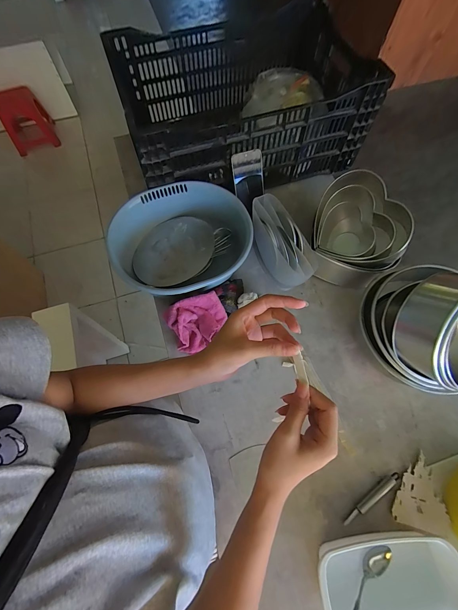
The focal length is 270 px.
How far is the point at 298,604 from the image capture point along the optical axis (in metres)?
0.41

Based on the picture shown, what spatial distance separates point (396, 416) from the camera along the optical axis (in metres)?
0.55

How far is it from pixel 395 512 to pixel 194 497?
403 mm

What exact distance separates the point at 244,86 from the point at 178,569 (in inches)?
46.87

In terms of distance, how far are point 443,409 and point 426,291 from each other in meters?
0.29

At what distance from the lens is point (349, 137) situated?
74.7cm

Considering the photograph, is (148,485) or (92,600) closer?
(92,600)

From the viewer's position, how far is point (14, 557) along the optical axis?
0.15 m

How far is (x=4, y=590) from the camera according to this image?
137 millimetres

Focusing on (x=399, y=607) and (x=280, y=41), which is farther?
(x=280, y=41)

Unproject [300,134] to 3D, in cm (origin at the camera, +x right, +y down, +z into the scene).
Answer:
(17.2, -41.0, 69.7)

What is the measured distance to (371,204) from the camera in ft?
1.91

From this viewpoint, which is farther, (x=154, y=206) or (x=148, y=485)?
(x=154, y=206)

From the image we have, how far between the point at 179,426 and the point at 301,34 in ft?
3.54

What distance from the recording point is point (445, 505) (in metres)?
0.48

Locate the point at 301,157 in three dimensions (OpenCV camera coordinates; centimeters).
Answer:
(19.4, -38.9, 76.2)

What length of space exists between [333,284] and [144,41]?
2.603ft

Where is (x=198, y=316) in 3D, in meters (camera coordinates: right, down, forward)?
(-0.070, 0.031, 0.600)

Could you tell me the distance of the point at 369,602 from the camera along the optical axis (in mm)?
432

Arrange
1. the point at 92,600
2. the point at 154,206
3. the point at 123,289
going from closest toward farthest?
the point at 92,600, the point at 154,206, the point at 123,289

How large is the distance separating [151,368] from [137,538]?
16.6 cm

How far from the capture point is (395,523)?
468 mm

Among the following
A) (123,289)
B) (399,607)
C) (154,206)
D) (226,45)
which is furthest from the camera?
(123,289)
